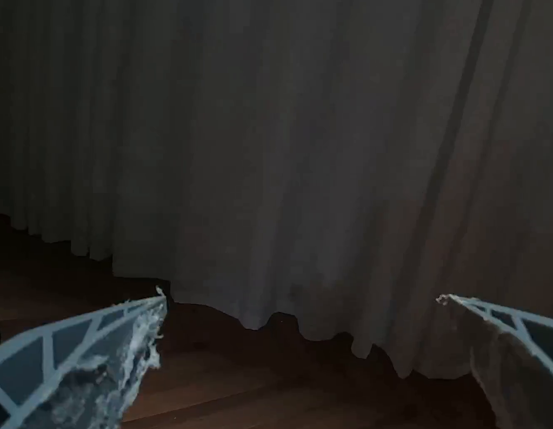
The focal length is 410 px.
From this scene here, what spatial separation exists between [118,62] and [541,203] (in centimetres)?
127.5

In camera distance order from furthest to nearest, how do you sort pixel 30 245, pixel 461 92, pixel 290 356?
1. pixel 30 245
2. pixel 290 356
3. pixel 461 92

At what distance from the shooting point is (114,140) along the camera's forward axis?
1.29m

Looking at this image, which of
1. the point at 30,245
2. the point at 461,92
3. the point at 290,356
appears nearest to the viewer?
the point at 461,92

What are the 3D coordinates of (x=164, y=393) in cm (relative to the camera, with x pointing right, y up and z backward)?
(-28.1, -44.5, -101.0)

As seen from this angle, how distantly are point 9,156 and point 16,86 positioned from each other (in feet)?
0.84

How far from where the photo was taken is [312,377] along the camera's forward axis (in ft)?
3.74

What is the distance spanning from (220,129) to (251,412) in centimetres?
75.6

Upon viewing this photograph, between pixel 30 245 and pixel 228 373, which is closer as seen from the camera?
pixel 228 373

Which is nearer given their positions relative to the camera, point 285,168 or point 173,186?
point 285,168

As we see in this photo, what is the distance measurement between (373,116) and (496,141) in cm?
32.1

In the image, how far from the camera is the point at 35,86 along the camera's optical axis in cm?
130.7

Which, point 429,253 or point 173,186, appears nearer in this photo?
point 429,253

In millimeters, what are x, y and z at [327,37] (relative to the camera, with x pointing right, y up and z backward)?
(128, 461, -1018)

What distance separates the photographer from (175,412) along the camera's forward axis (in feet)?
3.17

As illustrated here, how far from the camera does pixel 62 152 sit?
135.9 cm

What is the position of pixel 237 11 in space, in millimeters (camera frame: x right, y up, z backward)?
(-111, 537, -1037)

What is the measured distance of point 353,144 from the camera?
1.06 meters

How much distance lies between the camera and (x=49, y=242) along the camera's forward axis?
58.17 inches

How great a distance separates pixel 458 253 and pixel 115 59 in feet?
3.75

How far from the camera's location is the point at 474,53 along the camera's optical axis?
0.91 metres

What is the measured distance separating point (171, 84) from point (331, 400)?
3.253ft

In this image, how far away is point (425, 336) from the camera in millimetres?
1161
